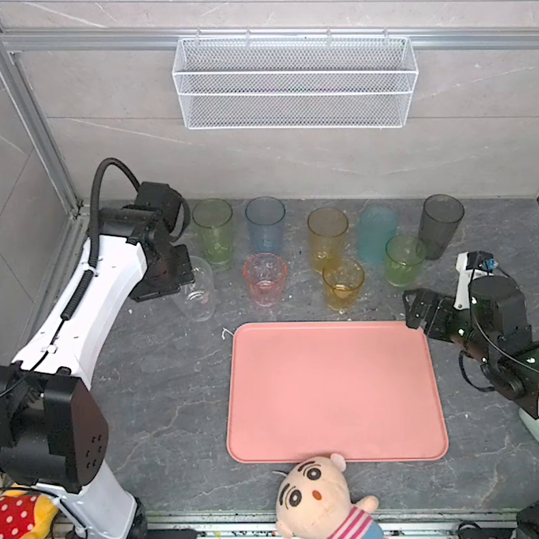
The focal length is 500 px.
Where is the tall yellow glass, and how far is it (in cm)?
(328, 233), 98.9 cm
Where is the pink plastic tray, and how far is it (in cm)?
(361, 391), 90.5 cm
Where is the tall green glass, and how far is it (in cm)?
(217, 241), 106.7 cm
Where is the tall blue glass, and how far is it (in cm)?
(265, 215), 102.3 cm
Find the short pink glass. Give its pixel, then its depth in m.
(265, 273), 1.067 m
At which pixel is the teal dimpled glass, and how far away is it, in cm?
(379, 222), 109.4 cm
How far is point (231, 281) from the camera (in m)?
1.081
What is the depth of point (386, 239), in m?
1.038
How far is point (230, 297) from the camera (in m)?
1.063
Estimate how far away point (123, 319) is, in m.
1.023
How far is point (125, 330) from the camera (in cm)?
100.7
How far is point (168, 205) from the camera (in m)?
0.698
